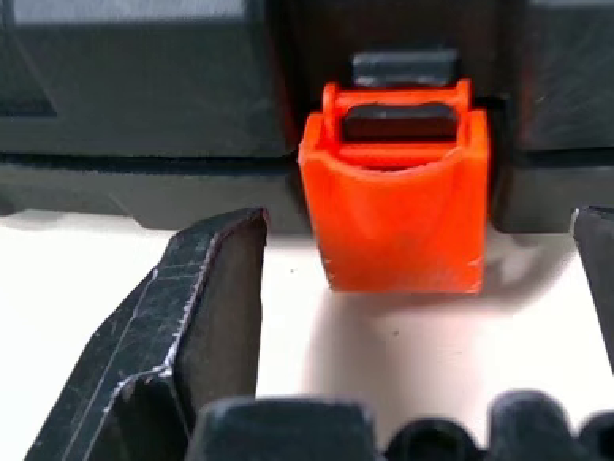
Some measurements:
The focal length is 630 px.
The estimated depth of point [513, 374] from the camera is 0.12 meters.
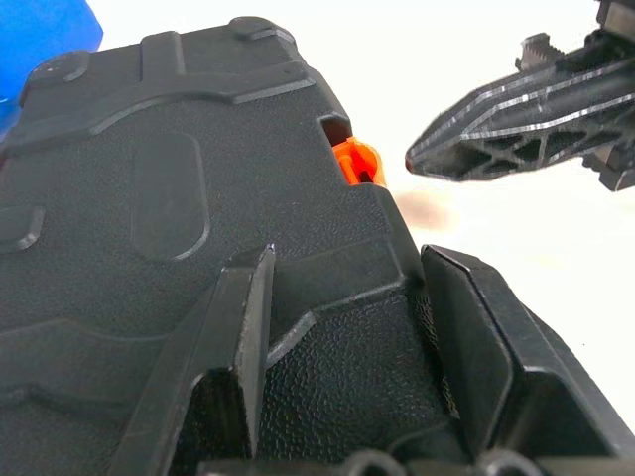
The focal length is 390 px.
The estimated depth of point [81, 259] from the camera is 0.11 meters.
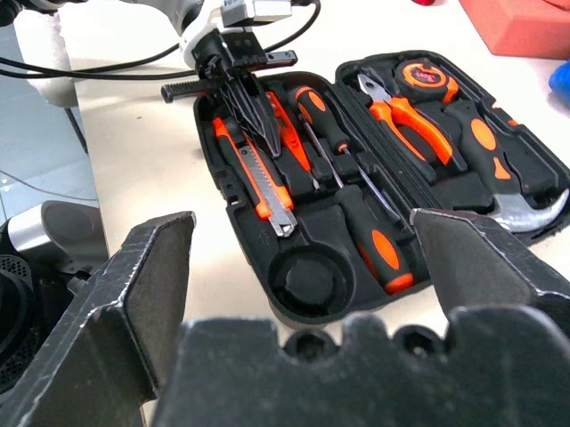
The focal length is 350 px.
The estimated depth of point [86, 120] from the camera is 0.34 meters.
